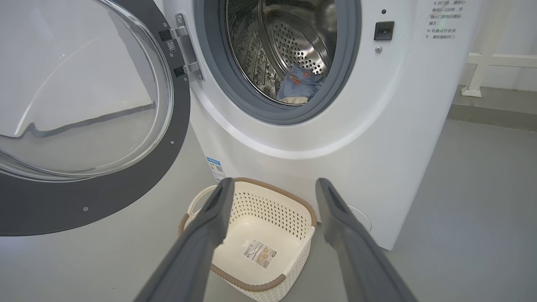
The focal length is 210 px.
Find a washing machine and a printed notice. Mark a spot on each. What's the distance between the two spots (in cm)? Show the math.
Washing machine: at (122, 68), depth ≈ 38.7 cm
Printed notice: at (260, 253), depth ≈ 51.3 cm
Gap in the image plane ≈ 48.9 cm
Depth gap = 51.3 - 38.7 = 12.6 cm
Straight-line distance = √(gap in the image plane² + depth gap²) = √(48.9² + 12.6²) = 50.5 cm
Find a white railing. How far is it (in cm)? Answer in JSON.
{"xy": [487, 59], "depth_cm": 72.5}
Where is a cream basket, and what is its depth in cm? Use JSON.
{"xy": [273, 219], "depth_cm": 56.9}
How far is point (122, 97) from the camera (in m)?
0.40
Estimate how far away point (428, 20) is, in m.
0.21
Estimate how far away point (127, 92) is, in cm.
40.6
